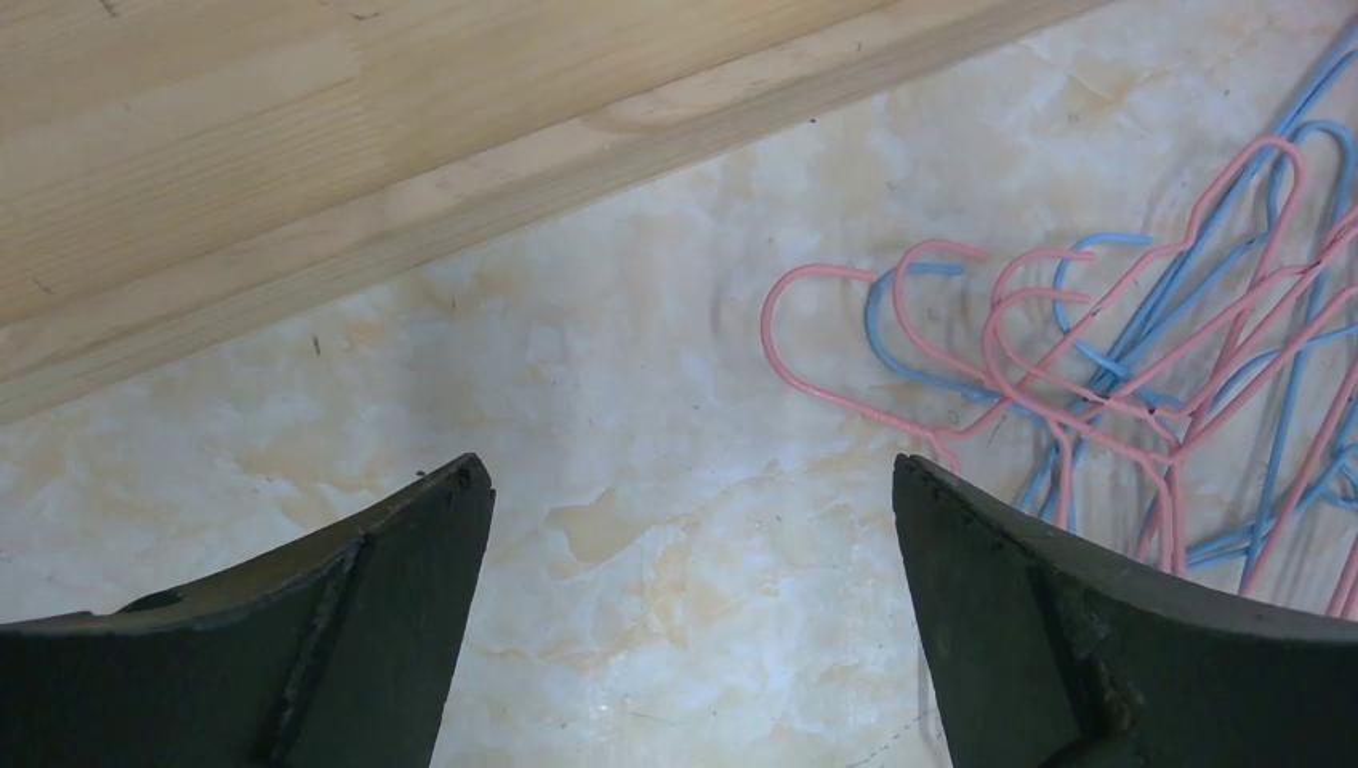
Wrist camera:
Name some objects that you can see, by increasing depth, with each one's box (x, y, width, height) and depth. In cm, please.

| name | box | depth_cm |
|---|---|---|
| wooden board | [0, 0, 1107, 422] | 26.8 |
| pink wire hanger | [761, 138, 597, 436] | 32.1 |
| blue wire hanger | [865, 24, 493, 549] | 33.0 |

